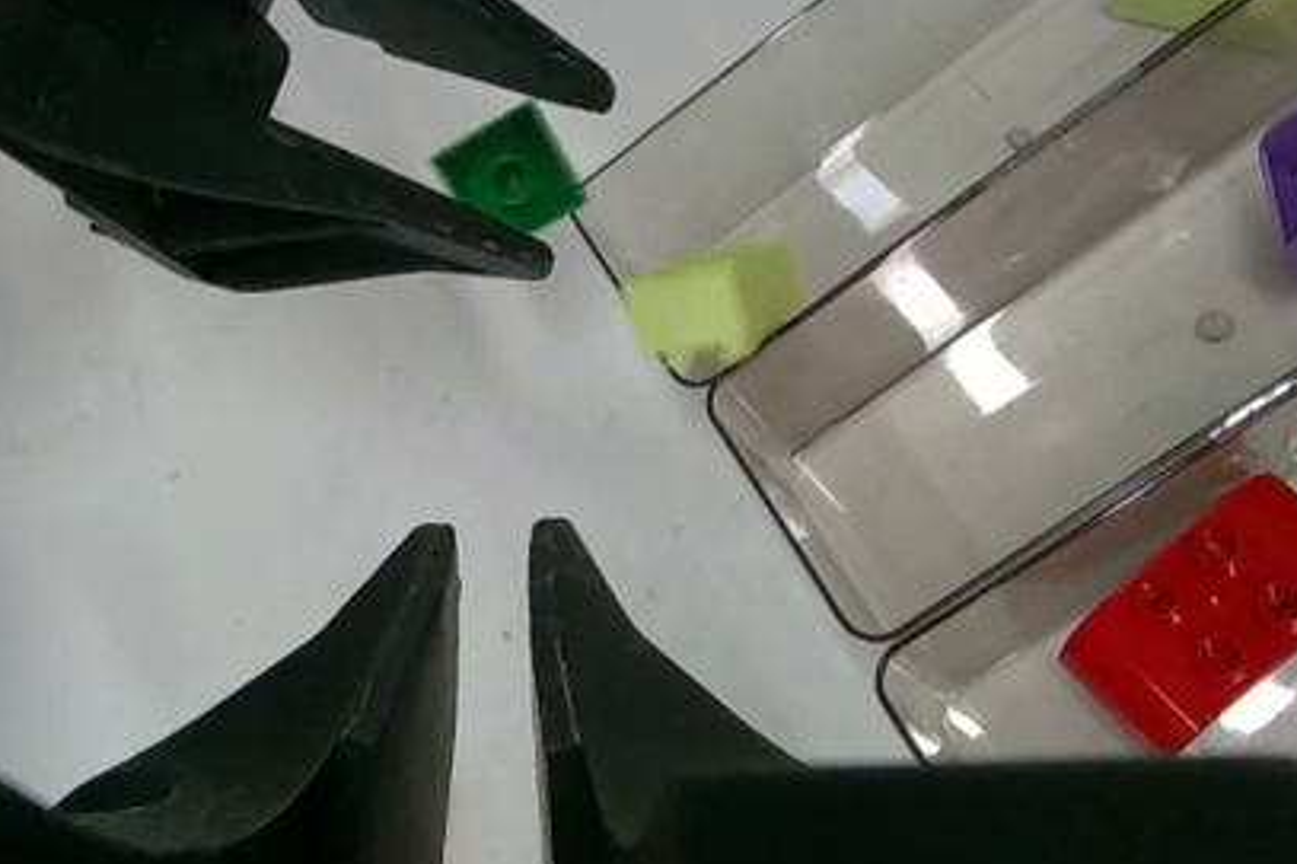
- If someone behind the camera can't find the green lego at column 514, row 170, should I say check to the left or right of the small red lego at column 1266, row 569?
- left
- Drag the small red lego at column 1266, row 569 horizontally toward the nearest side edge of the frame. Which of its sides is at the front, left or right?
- right
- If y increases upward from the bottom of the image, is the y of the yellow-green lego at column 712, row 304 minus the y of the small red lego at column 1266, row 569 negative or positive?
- positive
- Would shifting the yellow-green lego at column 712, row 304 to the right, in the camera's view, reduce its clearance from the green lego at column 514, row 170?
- no
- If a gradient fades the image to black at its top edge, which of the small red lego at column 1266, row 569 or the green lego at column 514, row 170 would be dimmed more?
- the green lego
